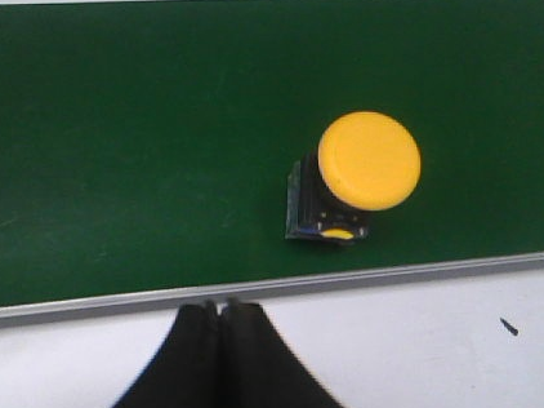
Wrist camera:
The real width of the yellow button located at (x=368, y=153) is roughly 3.8 cm.
